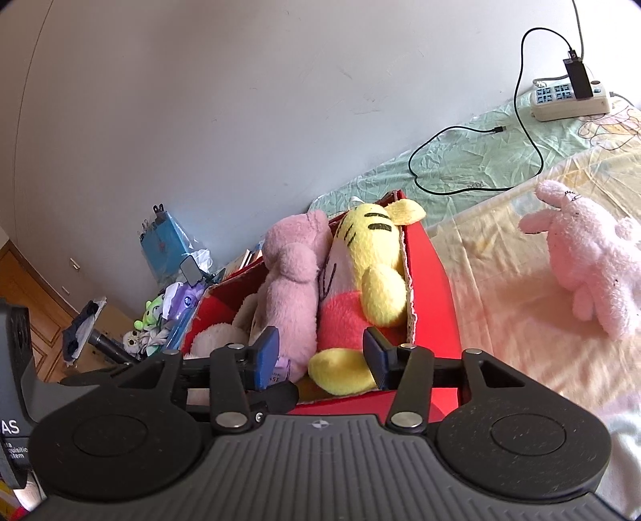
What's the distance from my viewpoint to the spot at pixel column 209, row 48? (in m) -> 0.533 metres
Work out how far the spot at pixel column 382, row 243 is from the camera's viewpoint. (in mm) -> 195 millimetres
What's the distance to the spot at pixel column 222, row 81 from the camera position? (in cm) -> 59.1 centimetres
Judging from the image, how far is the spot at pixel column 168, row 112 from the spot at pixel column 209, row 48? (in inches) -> 8.6 inches
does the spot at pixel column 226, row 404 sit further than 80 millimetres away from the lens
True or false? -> false
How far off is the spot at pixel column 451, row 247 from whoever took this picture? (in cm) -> 34.8 centimetres
